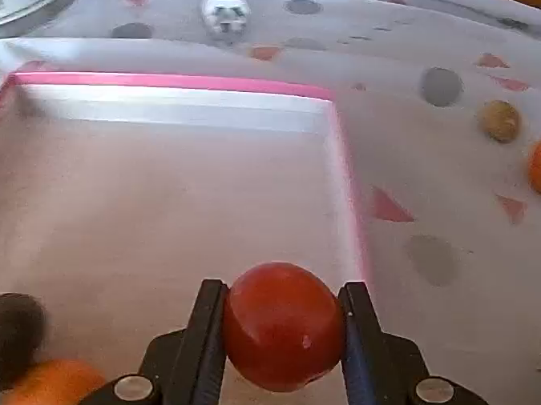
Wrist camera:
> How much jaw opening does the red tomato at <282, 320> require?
27 mm
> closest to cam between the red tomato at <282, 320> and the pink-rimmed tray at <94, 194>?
the red tomato
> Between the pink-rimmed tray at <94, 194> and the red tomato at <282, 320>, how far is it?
159 mm
